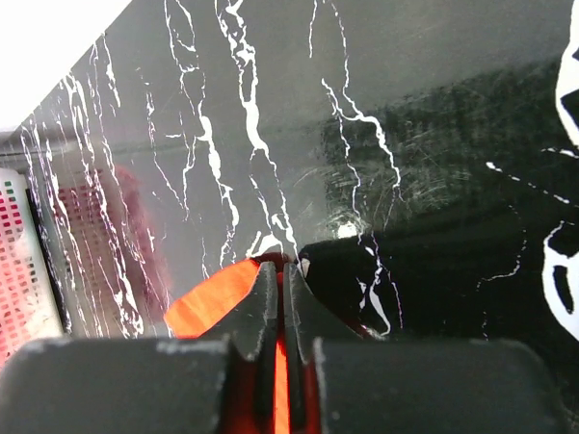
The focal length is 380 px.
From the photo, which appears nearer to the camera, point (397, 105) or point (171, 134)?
point (397, 105)

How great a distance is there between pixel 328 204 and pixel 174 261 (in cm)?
13.2

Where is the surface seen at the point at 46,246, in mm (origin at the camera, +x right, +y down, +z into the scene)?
(-335, 41, 512)

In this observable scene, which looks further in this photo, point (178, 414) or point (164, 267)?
point (164, 267)

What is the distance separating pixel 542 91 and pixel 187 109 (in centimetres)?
14.5

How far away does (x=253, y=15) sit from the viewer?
13.5 cm

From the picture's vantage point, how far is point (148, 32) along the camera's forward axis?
0.190 metres

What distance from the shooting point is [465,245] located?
3.91 inches

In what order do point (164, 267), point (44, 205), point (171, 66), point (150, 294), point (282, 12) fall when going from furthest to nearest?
1. point (44, 205)
2. point (150, 294)
3. point (164, 267)
4. point (171, 66)
5. point (282, 12)

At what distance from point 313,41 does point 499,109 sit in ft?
0.199

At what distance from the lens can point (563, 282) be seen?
0.085 m

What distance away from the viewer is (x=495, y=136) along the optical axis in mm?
89

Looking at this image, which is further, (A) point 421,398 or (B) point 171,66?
(B) point 171,66

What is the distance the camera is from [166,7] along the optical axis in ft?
0.569

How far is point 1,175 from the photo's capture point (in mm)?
492

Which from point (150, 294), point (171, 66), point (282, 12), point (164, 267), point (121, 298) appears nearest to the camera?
point (282, 12)

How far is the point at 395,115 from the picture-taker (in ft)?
0.346

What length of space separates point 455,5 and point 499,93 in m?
0.024

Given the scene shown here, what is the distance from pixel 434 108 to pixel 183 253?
164 millimetres

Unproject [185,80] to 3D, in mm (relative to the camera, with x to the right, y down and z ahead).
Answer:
(-49, -64, 176)

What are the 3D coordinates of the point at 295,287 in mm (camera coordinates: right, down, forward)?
(2, 21, 112)

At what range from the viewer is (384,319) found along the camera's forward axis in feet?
0.408

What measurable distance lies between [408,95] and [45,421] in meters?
0.101
